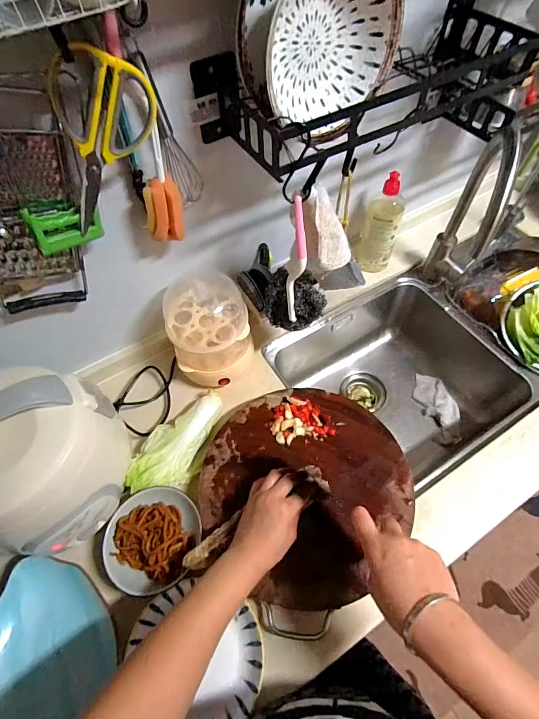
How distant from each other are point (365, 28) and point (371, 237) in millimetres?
386

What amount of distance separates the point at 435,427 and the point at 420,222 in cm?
50.0

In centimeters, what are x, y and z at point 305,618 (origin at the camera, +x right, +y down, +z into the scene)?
(5.0, 35.3, 49.5)

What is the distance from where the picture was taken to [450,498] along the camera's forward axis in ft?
1.972

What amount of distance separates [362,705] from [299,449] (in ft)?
0.991

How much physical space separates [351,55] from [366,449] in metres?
0.532

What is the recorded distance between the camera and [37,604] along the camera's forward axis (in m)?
0.501

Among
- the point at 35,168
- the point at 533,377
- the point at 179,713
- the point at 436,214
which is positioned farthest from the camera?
the point at 436,214

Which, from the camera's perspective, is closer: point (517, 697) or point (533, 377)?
point (517, 697)

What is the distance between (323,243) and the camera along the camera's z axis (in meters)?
0.516

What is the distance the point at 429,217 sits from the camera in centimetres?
88.6

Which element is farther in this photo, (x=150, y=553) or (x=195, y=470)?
(x=195, y=470)

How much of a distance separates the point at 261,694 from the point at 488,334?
0.737 m

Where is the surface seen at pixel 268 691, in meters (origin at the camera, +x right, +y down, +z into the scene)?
(-0.001, 0.405, 0.443)

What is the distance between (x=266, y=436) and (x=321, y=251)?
30.1cm

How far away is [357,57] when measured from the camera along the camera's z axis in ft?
1.436

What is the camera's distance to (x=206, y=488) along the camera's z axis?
1.817 ft

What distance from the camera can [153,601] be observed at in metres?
0.493

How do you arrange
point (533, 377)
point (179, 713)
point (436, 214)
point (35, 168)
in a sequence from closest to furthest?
point (179, 713) < point (35, 168) < point (533, 377) < point (436, 214)

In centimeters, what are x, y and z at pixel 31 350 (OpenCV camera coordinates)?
(-39.0, -1.4, 59.6)

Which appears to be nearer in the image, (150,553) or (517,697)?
(517,697)

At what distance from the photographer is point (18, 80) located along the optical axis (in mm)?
345

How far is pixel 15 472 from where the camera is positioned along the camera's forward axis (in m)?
0.418
